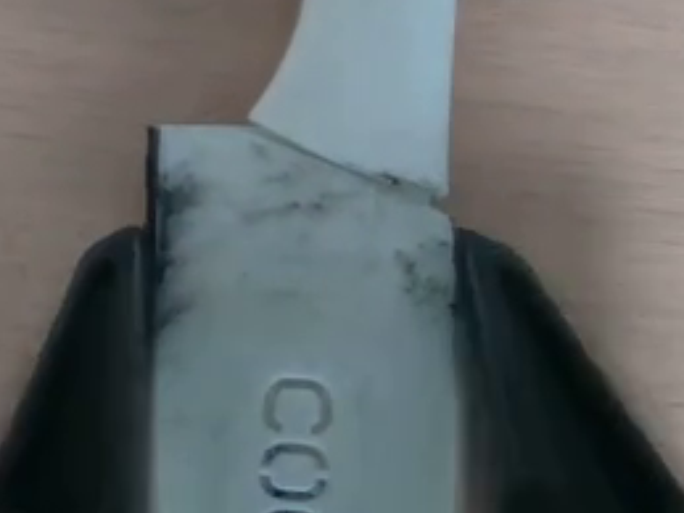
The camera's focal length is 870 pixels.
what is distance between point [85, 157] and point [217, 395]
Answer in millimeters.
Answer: Somewhere around 40 mm.
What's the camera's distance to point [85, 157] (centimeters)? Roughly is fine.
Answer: Around 12 cm.
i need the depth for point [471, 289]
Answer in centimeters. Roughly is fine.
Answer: Its depth is about 12 cm.
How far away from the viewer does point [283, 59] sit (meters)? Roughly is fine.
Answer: I'd say 0.12 m.
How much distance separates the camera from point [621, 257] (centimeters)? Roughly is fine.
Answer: Maybe 13 cm.
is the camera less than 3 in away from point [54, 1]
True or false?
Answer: False
